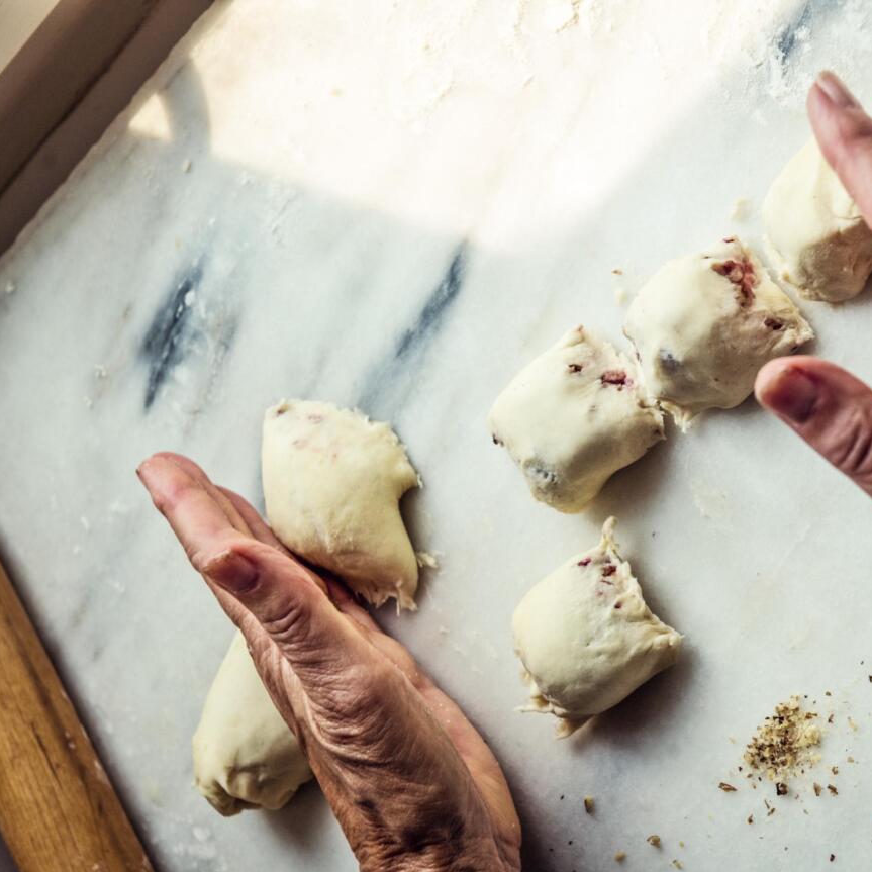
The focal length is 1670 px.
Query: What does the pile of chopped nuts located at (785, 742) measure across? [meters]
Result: 0.025 m.
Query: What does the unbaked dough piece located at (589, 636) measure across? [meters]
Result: 0.047 m.
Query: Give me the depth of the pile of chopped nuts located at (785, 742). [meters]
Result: 0.480 m.
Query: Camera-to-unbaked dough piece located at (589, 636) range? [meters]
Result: 0.481 m.
